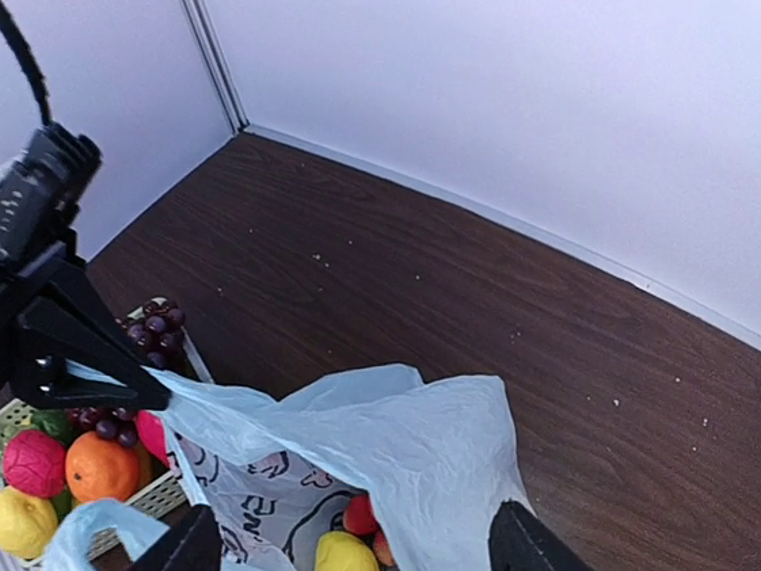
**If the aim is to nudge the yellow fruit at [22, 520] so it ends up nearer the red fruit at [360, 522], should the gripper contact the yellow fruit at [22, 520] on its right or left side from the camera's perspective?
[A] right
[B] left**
[B]

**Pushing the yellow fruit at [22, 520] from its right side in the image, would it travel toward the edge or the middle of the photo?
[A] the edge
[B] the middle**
[A]

